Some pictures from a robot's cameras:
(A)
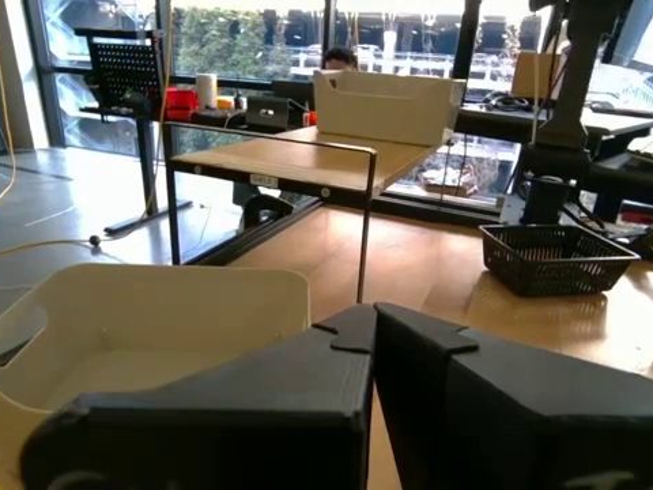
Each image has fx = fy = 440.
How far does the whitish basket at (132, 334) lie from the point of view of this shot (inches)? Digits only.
16.1
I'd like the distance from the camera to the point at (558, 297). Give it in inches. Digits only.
21.6
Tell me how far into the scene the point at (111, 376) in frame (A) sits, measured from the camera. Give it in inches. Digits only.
14.8
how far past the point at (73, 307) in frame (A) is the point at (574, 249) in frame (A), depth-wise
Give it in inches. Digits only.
10.5
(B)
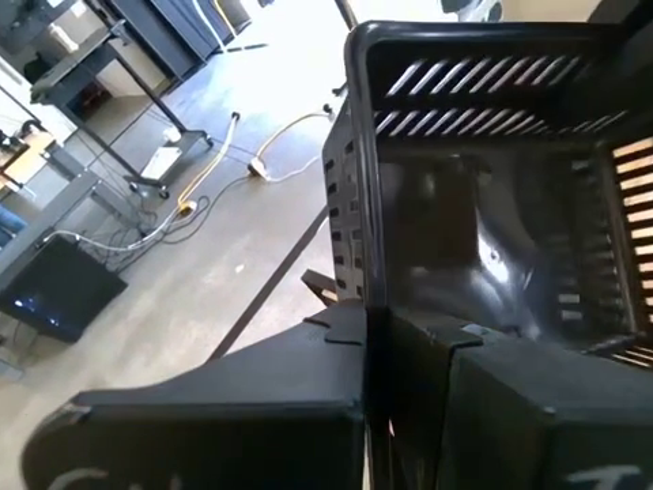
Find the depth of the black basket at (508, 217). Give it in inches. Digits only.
9.9
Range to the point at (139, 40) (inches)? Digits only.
170.4
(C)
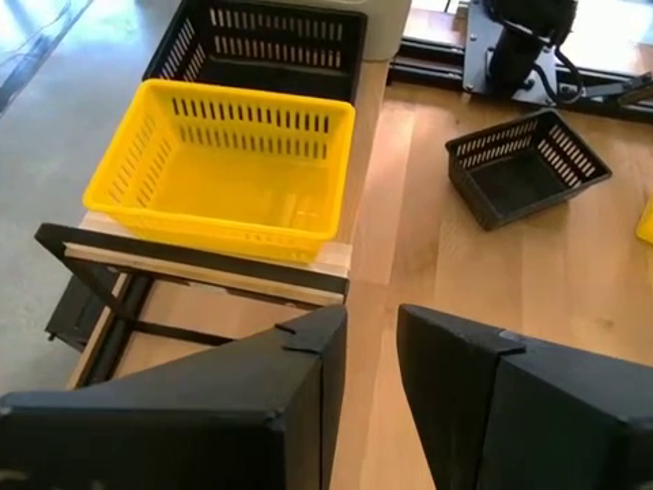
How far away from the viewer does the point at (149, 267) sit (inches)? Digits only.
11.8
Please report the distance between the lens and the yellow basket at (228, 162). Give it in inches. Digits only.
14.1
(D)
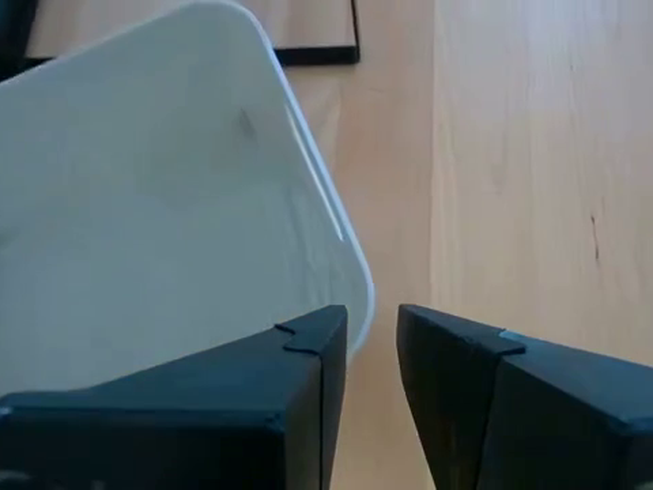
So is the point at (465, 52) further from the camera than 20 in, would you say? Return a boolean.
False
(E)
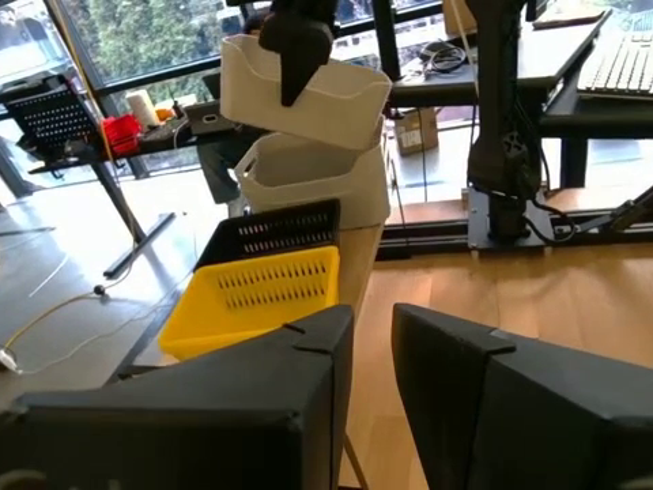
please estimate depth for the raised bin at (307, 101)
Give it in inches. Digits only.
19.4
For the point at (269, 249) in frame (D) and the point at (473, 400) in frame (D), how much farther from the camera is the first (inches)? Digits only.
6.2
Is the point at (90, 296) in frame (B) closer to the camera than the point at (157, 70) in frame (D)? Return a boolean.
False
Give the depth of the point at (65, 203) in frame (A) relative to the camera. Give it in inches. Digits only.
144.0
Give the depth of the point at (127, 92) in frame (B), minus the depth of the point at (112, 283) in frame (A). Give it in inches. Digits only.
164.9
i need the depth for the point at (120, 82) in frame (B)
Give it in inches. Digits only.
176.6
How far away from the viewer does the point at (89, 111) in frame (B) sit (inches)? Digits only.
175.3
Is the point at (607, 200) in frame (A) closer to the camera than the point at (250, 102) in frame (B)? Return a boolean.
True
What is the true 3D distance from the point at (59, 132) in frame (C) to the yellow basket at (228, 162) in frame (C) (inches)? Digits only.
74.6
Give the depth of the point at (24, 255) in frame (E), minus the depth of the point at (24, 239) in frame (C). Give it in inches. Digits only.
78.8
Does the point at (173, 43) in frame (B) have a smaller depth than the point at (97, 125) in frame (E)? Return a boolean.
False
